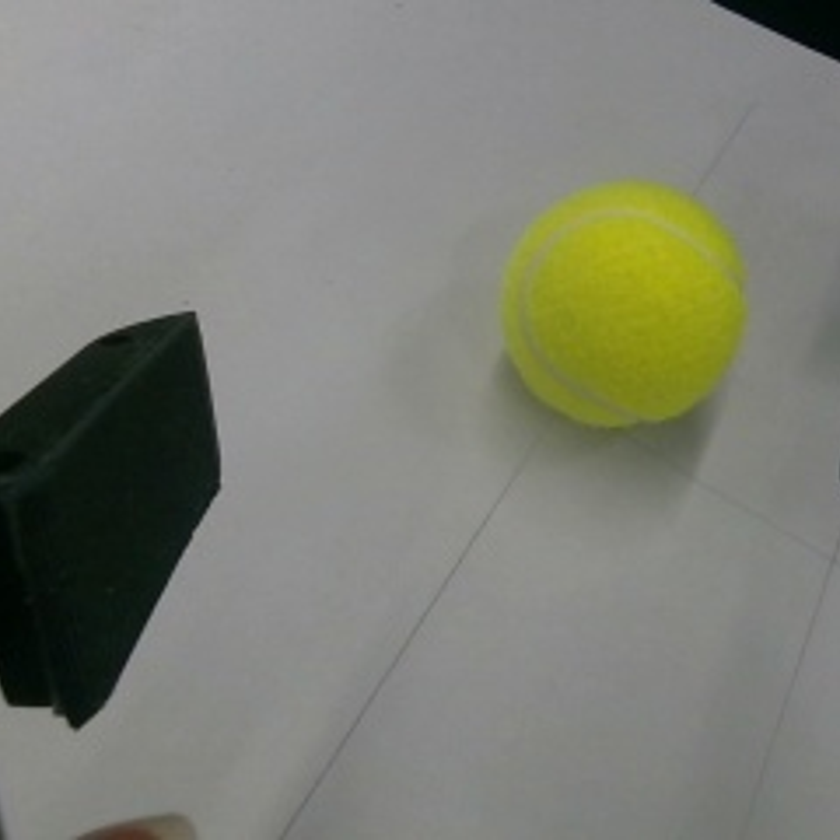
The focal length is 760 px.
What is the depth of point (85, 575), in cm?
7.2
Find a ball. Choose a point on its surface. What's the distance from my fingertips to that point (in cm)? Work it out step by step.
Where the fingertips would meet: pixel (516, 387), depth ≈ 10.8 cm
Ball: pixel (624, 302), depth ≈ 18.3 cm
Ahead = object depth - fingertip depth = 18.3 - 10.8 = 7.5 cm
Right of the fingertips ≈ 2.9 cm
Down from the fingertips ≈ -2.4 cm
Total distance = √(ahead² + right² + down²) = √(7.5² + 2.9² + (-2.4)²) = 8.4 cm
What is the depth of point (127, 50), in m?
0.278
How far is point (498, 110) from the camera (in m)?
0.300
